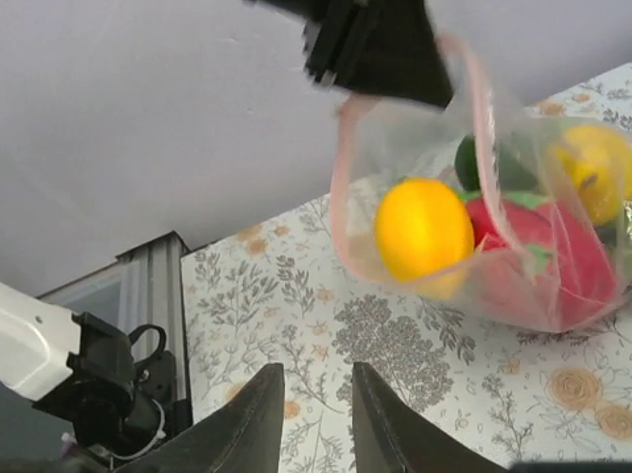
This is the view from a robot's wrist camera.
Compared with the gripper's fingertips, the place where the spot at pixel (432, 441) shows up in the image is lower.
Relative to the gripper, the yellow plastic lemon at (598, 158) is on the right.
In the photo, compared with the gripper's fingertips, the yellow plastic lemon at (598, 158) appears higher.
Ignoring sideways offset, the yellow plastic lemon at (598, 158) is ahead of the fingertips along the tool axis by 24.8 cm.
